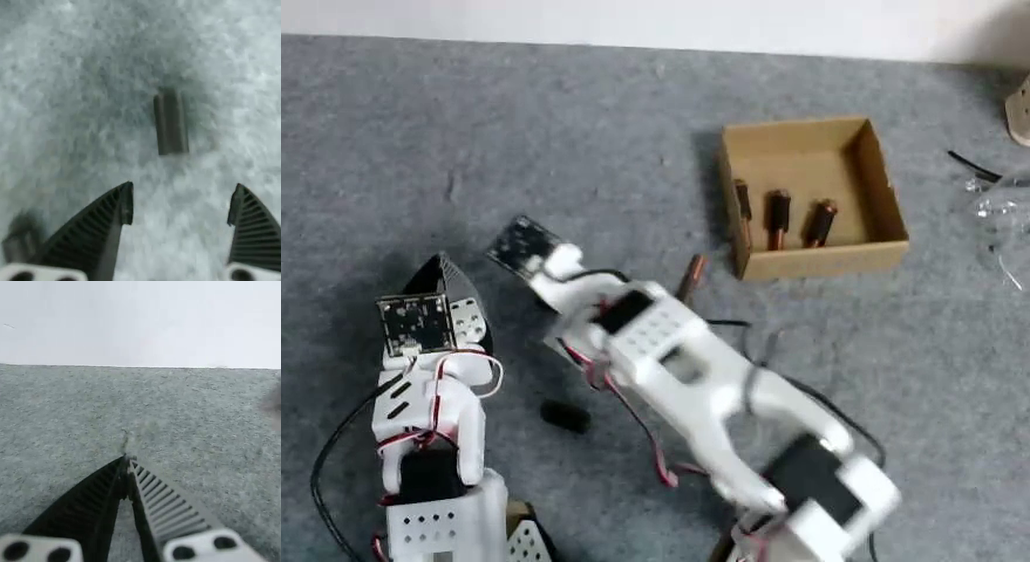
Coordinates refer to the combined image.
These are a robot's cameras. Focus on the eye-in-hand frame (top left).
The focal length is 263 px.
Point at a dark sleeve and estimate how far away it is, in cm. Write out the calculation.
Pixel: (171, 122)
Edges: (155, 122), (185, 119)
Size in the image = sqrt((185 - 155)^2 + (122 - 119)^2) = 30 px
Physical size ≈ 1.7 cm
Depth = focal length * physical size / size in the image = 263 * 1.7 / 30 = 14.9 cm
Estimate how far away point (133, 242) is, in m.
0.153
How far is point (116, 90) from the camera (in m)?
0.156
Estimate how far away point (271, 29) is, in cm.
16.8
